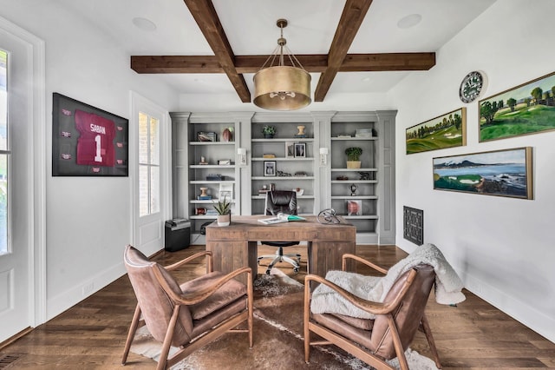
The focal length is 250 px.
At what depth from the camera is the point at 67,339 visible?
1.93 meters

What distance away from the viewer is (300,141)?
4777 millimetres

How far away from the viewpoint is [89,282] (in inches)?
103

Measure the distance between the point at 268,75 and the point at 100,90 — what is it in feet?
7.25

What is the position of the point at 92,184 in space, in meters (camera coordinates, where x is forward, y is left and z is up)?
(2.70, 2.03, 0.00)

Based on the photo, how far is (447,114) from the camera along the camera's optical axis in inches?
120

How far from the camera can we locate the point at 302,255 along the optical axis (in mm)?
3959

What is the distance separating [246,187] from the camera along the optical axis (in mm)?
4637

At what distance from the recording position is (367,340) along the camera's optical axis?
56.6 inches

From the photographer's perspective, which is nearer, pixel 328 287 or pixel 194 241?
pixel 328 287

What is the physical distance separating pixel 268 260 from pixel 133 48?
134 inches

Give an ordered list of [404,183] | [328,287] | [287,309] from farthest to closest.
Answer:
[404,183], [287,309], [328,287]

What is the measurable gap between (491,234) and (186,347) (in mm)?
2877

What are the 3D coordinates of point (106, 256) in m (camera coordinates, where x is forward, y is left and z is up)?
(2.90, 2.01, -0.84)

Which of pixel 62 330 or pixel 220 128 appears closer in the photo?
pixel 62 330

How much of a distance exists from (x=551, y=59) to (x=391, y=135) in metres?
2.62

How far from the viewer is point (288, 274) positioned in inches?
125

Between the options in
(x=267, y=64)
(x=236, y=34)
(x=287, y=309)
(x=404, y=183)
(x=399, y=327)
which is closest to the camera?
(x=399, y=327)

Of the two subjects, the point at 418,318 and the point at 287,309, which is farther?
the point at 287,309

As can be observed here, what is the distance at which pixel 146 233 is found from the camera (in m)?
3.80

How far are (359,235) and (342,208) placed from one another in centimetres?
62

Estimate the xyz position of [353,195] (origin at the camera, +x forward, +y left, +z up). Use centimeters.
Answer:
(465, -143, -20)

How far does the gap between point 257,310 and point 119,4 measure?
10.5 ft
